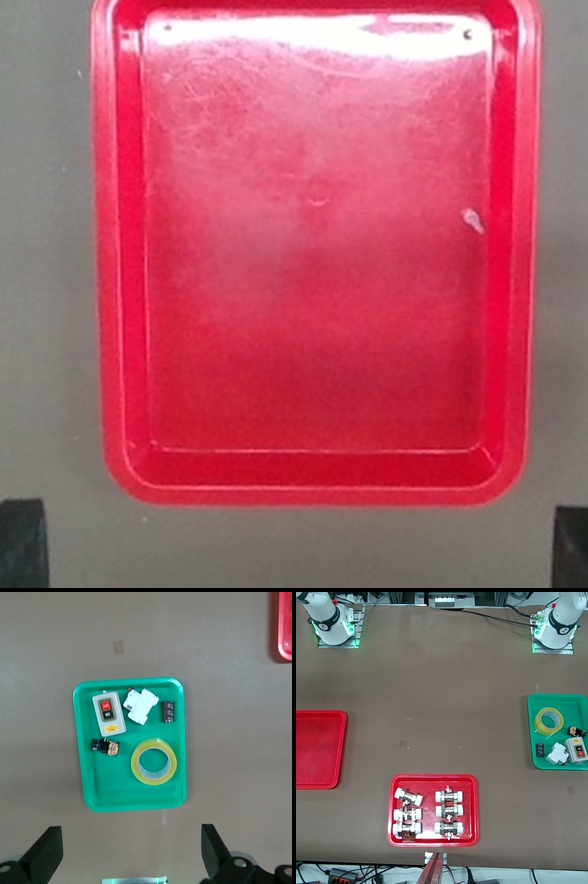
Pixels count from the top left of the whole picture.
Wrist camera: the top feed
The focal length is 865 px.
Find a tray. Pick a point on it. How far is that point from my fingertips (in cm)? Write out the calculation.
Where the fingertips would meet: pixel (309, 526), depth ~ 16.4 cm
Tray: pixel (121, 232), depth ~ 52.5 cm
Forward = object depth - fingertip depth = 52.5 - 16.4 = 36.1 cm
Right of the fingertips ~ -13.8 cm
Down from the fingertips ~ -4.8 cm
Distance = sqrt(forward**2 + right**2 + down**2) = sqrt(36.1**2 + (-13.8)**2 + (-4.8)**2) = 38.9 cm
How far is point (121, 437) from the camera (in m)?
0.538
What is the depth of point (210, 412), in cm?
56.5
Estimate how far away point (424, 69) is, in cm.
53.8
